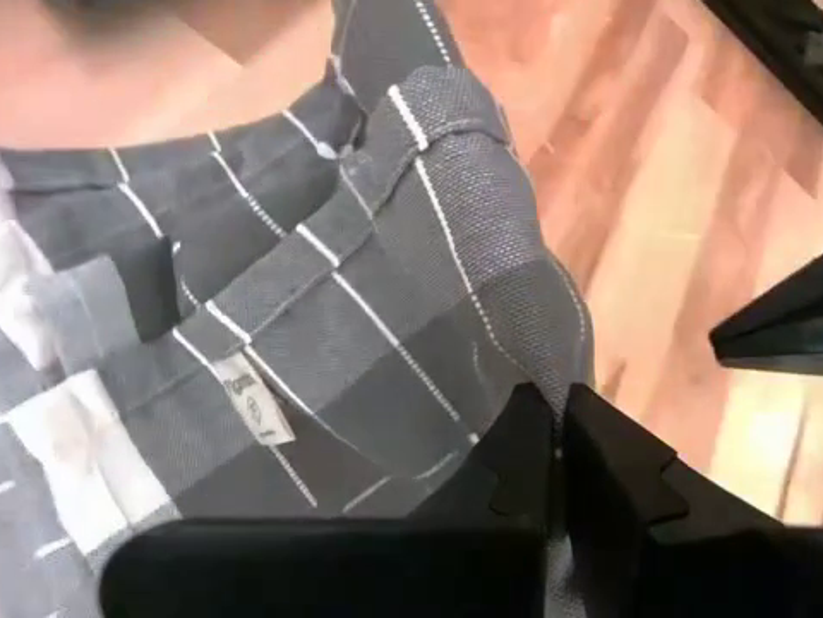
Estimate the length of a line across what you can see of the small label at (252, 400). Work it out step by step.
Actual size: about 3.0 cm
Opposite edges: (227, 357), (277, 443)
Size in the image = sqrt((277 - 227)^2 + (443 - 357)^2) = 99 px
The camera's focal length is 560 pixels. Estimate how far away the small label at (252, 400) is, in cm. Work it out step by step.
Distance from the camera = focal length * actual size / size in the image = 560 * 3.0 / 99 = 17.0 cm
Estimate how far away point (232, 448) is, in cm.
15.8
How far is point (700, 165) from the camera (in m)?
0.34
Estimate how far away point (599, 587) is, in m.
0.07
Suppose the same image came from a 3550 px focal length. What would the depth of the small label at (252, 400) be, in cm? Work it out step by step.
Distance from the camera = focal length * actual size / size in the image = 3550 * 3.0 / 99 = 107.6 cm
